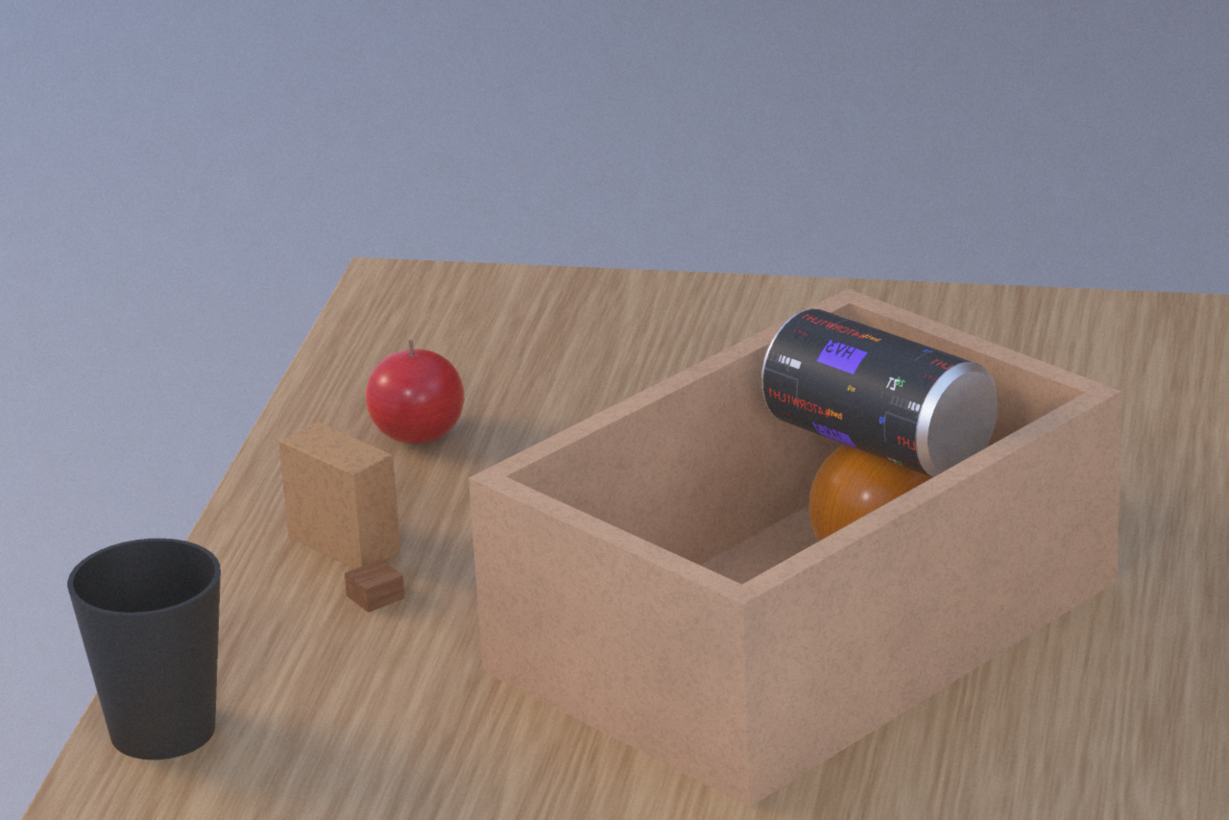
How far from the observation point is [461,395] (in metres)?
2.204

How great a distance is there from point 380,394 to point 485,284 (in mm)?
240

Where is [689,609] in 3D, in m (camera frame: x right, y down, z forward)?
(0.038, 0.100, 1.828)

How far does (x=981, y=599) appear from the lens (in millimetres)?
1944

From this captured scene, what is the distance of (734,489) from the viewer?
2.067m

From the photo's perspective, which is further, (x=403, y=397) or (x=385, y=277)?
(x=385, y=277)

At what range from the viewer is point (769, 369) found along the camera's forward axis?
2010 millimetres

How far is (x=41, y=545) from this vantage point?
3.444 metres

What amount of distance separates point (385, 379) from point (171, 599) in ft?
0.969

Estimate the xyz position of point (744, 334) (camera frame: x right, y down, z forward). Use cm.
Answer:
(8.3, -4.8, 232.9)

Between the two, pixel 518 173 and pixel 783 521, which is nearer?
pixel 783 521

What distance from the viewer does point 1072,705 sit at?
192.3 centimetres

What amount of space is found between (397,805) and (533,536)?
157 millimetres

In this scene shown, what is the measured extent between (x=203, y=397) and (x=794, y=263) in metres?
0.668

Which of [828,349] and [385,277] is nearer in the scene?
[828,349]

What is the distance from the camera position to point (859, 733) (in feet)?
6.237

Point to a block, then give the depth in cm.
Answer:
(374, 586), 203.7 cm

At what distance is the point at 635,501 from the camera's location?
2007 millimetres

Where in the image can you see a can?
(879, 392)
